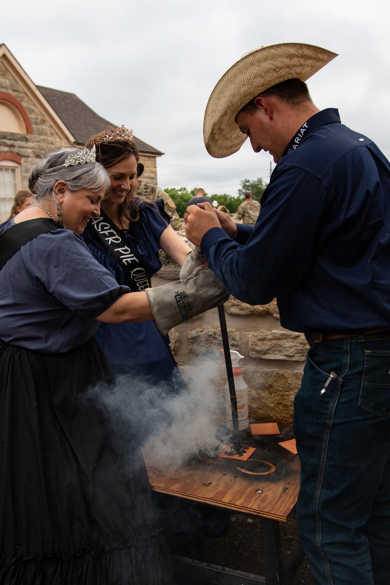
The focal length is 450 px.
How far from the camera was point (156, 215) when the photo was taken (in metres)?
2.58

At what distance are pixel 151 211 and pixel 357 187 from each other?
4.63ft

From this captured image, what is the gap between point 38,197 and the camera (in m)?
1.91

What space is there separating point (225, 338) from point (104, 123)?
80.4ft

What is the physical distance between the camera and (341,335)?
1484mm

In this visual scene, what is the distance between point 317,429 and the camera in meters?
1.53

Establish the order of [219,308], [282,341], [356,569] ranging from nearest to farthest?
[356,569]
[219,308]
[282,341]

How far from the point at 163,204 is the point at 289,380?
4.15 ft

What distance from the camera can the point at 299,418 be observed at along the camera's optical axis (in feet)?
5.25

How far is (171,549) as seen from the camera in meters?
2.37

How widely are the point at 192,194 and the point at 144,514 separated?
1651 inches

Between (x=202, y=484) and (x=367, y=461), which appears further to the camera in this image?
(x=202, y=484)

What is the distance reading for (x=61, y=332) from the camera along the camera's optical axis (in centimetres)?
183

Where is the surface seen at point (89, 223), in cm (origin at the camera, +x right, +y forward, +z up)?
(-56, 240, 37)

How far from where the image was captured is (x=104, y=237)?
2375mm

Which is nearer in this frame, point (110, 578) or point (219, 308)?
point (110, 578)

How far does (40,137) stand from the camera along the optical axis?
54.8ft

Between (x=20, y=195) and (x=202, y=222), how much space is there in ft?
16.6

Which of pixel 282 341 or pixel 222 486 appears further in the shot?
pixel 282 341

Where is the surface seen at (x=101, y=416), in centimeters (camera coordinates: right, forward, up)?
(-40, 197, -54)

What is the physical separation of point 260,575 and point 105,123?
2521 cm

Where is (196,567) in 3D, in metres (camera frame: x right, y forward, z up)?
(0.01, 2.08, -1.26)

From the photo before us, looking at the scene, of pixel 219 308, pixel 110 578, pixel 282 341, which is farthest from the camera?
pixel 282 341
